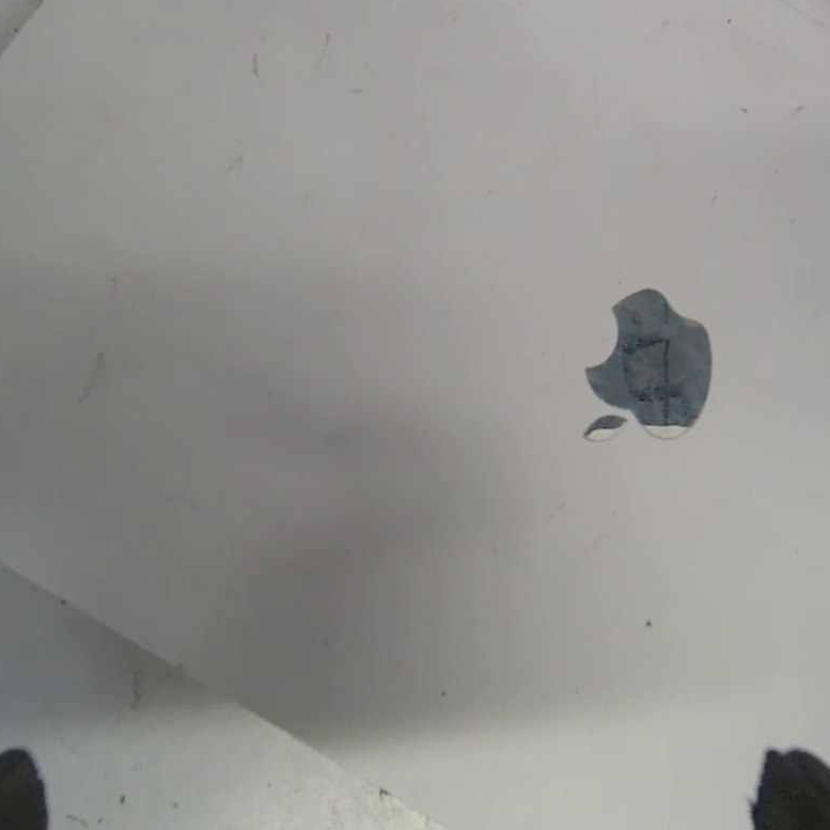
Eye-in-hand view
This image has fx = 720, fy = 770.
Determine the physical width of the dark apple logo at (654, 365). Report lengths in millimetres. 26 millimetres or so.
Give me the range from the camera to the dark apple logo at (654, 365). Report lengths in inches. I'd estimate 6.7 inches.
